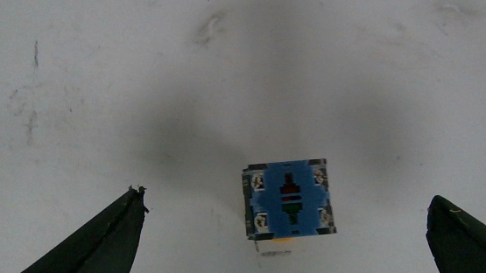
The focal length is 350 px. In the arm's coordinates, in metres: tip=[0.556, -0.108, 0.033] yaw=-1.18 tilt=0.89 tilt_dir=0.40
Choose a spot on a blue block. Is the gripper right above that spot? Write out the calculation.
Blue block: pixel (289, 199)
Spot straight below the gripper: (271, 206)
Gap right in the image ≈ 0.007 m
Gap up in the image ≈ 0.004 m
Image right, in the arm's axes = (cos(yaw), sin(yaw)) = (cos(-1.18), sin(-1.18)) = (0.381, -0.925)
Image up, in the arm's axes = (-sin(yaw), cos(yaw)) = (0.925, 0.381)
Move = gap right × image right + gap up × image up = 0.007 × (0.381, -0.925) + 0.004 × (0.925, 0.381) = (0.006, -0.005) m
Target = tip + move = (0.556, -0.108) + (0.006, -0.005) = (0.562, -0.113) m
Distance to move = √(0.006² + (-0.005)²) = 0.008 m
Lined up (within 0.02 m)? 0.008 < 0.02, so yes
